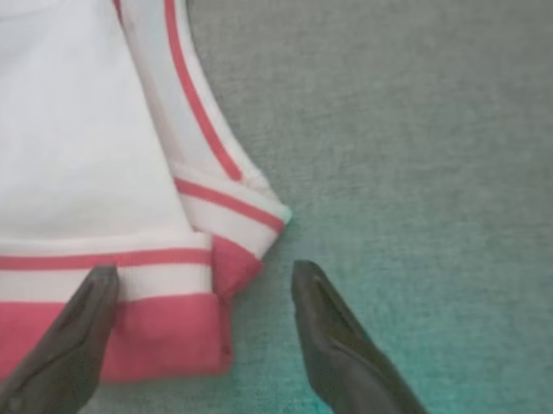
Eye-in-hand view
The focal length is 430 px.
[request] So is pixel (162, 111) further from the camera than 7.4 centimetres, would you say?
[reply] yes
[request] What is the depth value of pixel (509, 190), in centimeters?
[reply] 12.8 centimetres
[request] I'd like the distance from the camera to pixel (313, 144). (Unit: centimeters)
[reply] 13.0 centimetres
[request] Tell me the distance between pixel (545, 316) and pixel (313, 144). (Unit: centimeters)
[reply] 7.3 centimetres
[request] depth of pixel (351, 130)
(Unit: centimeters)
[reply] 13.3 centimetres
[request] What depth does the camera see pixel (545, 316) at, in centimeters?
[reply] 11.5 centimetres
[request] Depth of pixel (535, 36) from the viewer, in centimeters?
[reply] 15.1 centimetres
